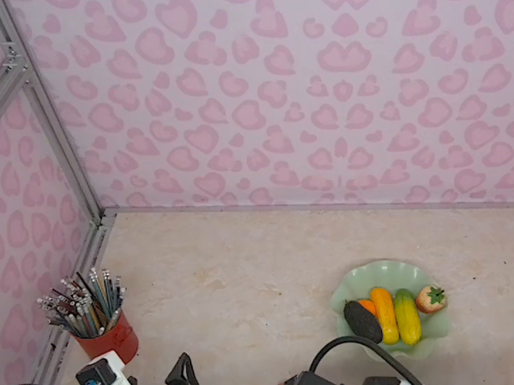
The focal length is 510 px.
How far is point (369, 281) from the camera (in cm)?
104.5
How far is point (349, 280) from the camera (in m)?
1.05
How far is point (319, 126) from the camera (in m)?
1.10
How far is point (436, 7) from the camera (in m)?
0.92
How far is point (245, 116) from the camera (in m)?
1.07
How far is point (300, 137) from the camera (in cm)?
112.4
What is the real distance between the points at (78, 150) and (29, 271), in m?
0.29
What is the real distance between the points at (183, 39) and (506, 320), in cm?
83.0
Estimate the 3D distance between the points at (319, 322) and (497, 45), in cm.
63.0
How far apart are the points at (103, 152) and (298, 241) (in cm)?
47.5
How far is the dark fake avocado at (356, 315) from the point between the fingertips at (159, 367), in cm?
38.3
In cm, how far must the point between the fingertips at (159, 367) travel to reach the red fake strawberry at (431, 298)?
50.4
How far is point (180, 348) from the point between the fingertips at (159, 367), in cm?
27.3
